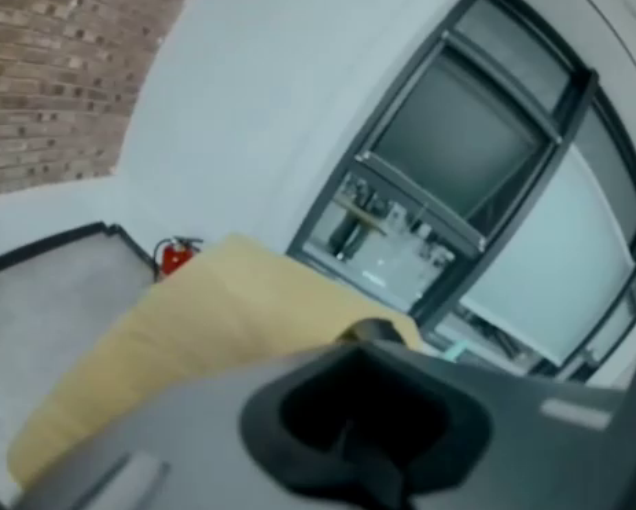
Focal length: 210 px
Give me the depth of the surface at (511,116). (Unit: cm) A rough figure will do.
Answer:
68 centimetres.
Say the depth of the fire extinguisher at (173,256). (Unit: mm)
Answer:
748 millimetres.
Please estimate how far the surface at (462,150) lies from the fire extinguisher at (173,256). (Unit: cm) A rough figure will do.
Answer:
150 centimetres.
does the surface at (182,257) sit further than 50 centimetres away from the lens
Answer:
Yes.
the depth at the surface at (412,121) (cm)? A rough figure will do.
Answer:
94 centimetres.
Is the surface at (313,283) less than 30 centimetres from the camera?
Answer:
No.
